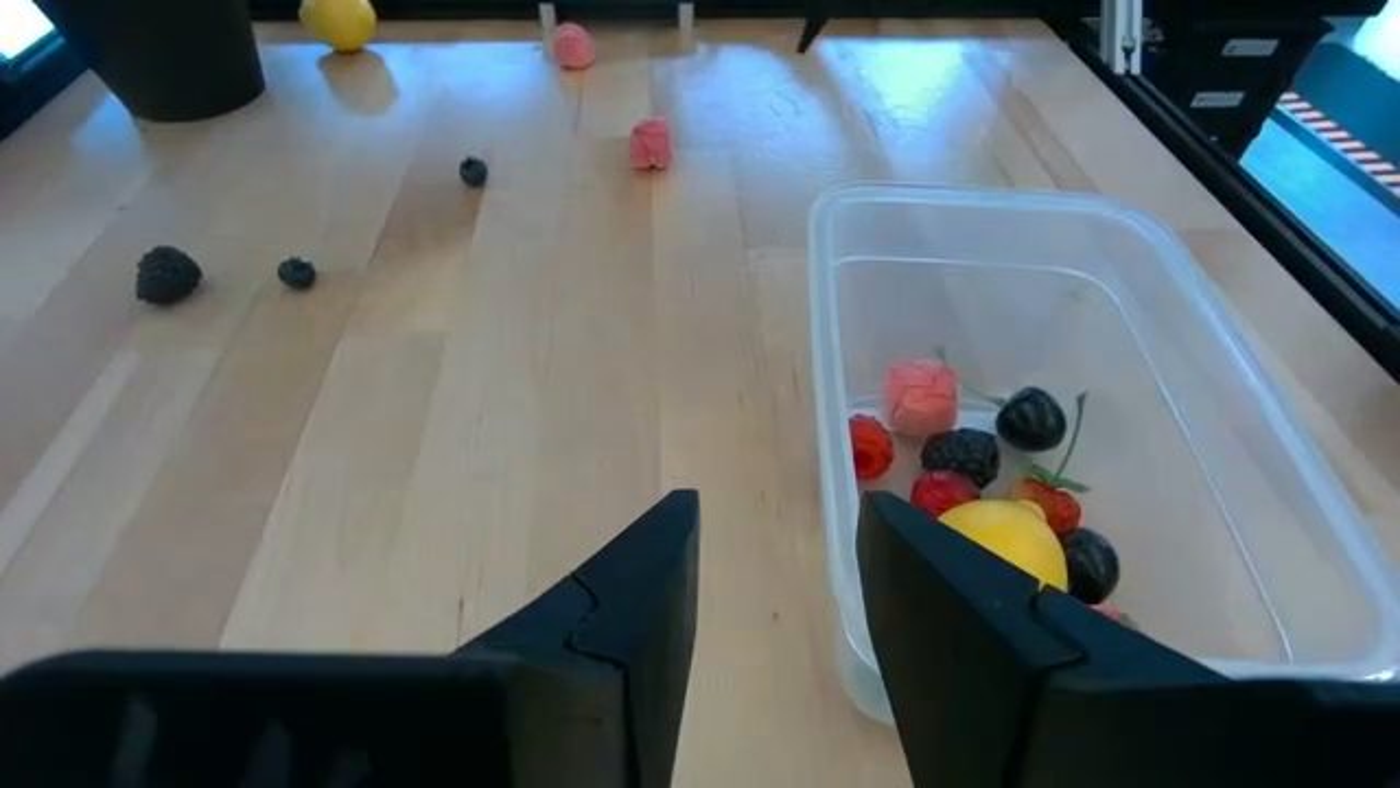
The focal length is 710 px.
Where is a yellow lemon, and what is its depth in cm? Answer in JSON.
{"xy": [1002, 524], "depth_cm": 23.1}
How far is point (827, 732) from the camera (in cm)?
21.7
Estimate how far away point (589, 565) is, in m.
0.079
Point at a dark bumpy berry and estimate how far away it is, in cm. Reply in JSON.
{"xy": [959, 449], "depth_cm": 27.3}
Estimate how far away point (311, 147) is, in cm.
43.7
